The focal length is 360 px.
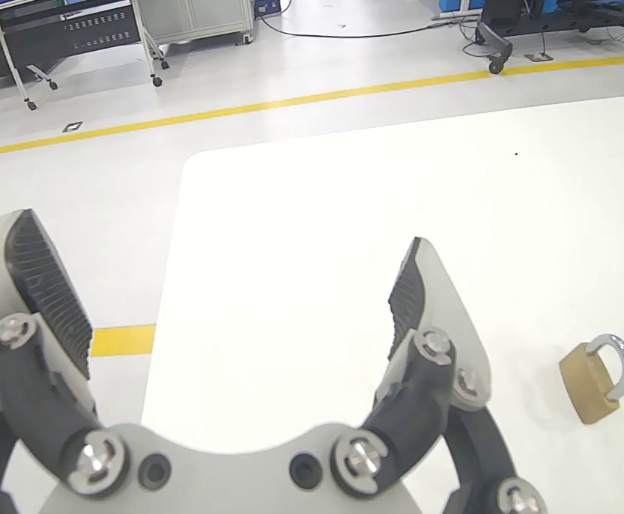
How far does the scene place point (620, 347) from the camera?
0.25 m

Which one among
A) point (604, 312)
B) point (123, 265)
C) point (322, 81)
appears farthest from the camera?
point (322, 81)

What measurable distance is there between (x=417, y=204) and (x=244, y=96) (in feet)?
6.67

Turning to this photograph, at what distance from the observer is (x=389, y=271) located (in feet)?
1.16

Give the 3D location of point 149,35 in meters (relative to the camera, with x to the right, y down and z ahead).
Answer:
(-1.313, -1.836, 2.603)

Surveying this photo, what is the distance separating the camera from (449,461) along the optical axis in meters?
0.26

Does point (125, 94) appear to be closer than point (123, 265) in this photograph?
No

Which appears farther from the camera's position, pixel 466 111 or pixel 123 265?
pixel 466 111

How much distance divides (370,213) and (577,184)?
0.22 metres

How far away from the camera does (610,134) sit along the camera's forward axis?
47.8 cm

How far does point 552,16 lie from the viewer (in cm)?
217.4

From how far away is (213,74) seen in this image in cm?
237.8

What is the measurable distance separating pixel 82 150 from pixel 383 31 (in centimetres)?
230.2

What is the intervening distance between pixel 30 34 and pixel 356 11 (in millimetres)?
2676

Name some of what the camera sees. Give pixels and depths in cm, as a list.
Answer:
- padlock (595, 380): 26.0 cm
- tabletop (334, 202): 41.2 cm

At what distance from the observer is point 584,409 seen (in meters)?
0.27

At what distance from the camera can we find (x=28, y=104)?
2.22 m

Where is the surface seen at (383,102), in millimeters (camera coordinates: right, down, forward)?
(392, -840, 1978)
